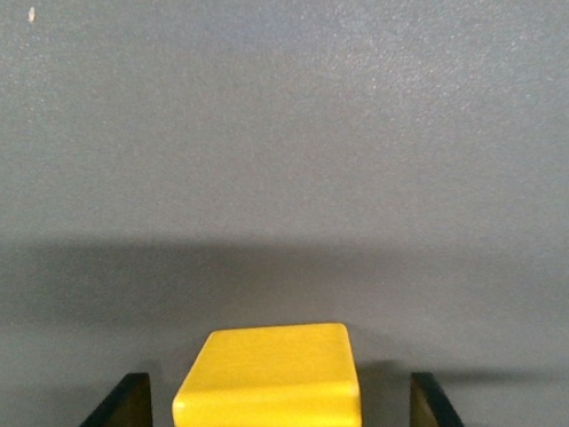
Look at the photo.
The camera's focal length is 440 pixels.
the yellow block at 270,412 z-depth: 10.7 centimetres
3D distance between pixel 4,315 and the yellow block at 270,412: 11.1 centimetres
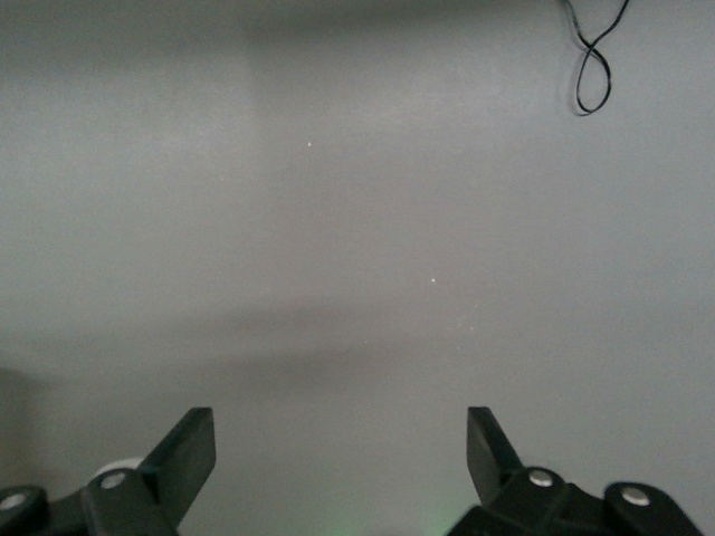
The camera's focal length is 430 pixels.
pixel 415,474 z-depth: 63.8 centimetres
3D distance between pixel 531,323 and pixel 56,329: 65.8 centimetres
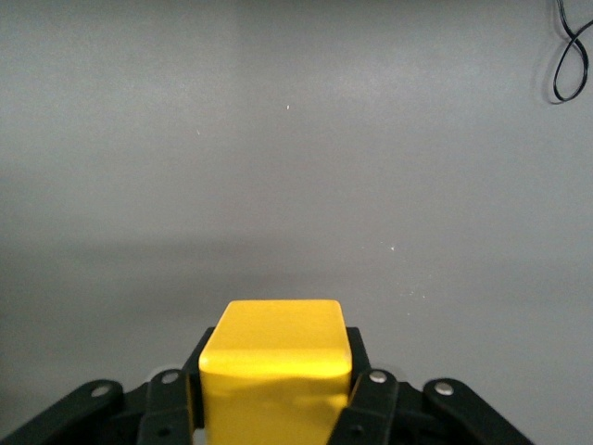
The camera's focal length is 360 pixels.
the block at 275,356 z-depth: 11.3 centimetres
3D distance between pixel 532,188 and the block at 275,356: 48.2 centimetres
